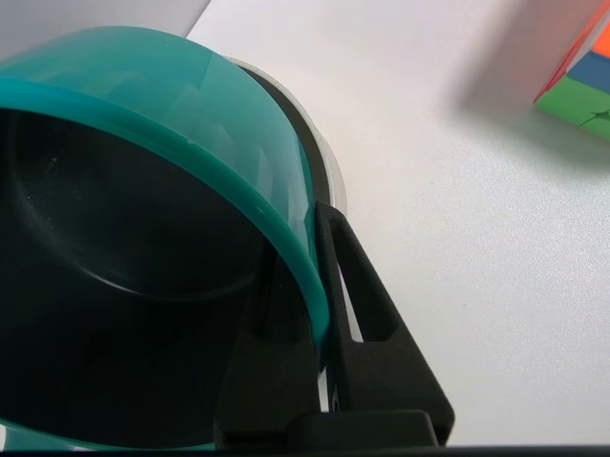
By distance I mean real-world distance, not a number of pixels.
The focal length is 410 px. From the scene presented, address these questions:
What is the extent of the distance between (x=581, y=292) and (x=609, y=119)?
0.075 meters

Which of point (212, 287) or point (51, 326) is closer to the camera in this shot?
point (51, 326)

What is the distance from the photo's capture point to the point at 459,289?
0.661 feet

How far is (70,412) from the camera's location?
0.130 m

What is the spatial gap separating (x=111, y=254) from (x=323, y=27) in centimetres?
15.8

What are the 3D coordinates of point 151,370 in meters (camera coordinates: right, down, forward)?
(-0.057, 0.052, 0.146)

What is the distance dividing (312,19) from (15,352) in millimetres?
204

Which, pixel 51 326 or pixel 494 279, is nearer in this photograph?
pixel 51 326

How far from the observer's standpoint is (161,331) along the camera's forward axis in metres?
0.156

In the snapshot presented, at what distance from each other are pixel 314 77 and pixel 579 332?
17.3cm

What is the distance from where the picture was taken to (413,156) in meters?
0.206

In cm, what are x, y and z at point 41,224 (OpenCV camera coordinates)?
(-9.6, -0.2, 14.1)

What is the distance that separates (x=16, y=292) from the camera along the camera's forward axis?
0.133 m

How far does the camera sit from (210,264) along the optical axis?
16.1 centimetres

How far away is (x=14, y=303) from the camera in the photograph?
13.2 centimetres

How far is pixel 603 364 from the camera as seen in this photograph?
0.187 m

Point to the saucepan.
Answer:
[221,114]

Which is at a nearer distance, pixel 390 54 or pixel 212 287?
pixel 212 287
